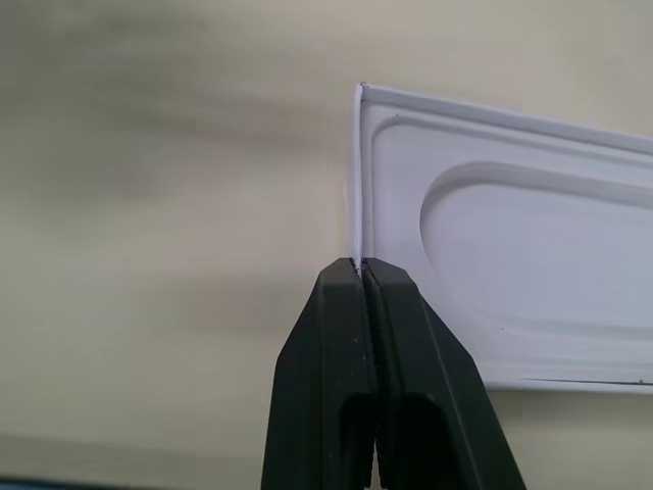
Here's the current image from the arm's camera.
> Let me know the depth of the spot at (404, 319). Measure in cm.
6.8
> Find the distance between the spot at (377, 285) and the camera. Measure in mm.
75
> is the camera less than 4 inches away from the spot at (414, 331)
yes
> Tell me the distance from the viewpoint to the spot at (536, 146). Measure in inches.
5.4
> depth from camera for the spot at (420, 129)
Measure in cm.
12.7
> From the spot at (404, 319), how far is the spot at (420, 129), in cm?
7.8
